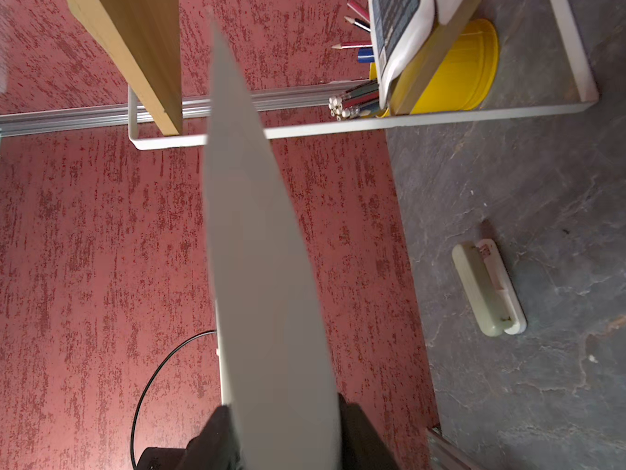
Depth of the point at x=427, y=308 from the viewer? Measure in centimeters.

59.1 centimeters.

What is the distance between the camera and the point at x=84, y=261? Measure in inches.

25.8 inches.

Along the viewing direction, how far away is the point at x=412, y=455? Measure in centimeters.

62.5 centimeters.

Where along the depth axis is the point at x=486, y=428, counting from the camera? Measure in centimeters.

44.3 centimeters.

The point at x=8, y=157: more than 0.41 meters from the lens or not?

Yes.

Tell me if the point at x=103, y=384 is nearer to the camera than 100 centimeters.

Yes.

